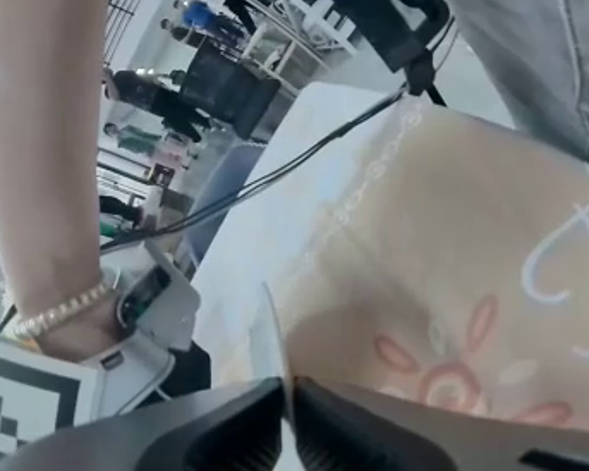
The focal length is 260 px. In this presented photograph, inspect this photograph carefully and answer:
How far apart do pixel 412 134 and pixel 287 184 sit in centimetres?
16.6

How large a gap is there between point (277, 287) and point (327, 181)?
125mm

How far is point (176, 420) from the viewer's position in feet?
0.20

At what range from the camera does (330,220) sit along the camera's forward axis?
0.809 ft

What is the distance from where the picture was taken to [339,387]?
9.2 centimetres

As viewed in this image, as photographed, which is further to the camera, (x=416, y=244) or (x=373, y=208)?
(x=373, y=208)

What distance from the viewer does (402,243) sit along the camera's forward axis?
0.592ft

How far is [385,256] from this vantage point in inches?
7.32

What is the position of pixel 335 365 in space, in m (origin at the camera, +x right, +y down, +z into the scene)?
(0.031, 0.095, 0.176)

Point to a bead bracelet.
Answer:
(62, 313)

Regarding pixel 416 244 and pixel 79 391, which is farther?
pixel 416 244

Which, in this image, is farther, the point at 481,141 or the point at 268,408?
the point at 481,141

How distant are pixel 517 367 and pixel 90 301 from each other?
8.95 inches

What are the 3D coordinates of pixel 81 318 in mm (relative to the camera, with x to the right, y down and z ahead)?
(-115, 44, 111)

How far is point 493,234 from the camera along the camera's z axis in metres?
0.14

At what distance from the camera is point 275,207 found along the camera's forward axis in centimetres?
33.1

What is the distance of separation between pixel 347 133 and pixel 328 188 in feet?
0.24

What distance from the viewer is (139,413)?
60mm
